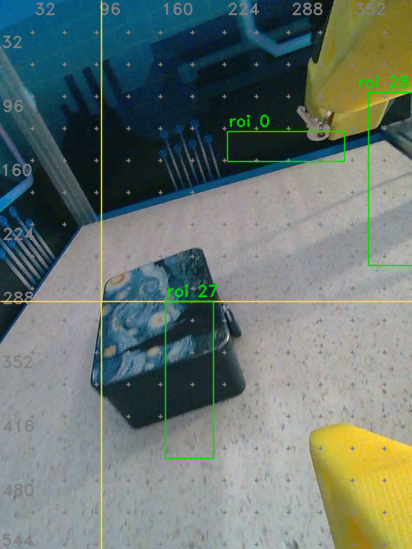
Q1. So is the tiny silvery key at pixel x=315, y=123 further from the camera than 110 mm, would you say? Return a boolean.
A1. True

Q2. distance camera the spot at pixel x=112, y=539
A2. Maybe 257 mm.

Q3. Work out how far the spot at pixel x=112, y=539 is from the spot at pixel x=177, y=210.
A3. About 575 mm, straight-line.

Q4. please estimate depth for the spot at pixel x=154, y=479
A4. Roughly 283 mm.

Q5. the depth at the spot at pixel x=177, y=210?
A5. Its depth is about 718 mm.

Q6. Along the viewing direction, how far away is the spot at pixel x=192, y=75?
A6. I'd estimate 681 mm.

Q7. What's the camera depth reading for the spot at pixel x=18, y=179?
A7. Somewhere near 694 mm.

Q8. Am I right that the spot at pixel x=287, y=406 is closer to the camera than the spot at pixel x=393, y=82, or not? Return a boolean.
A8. False

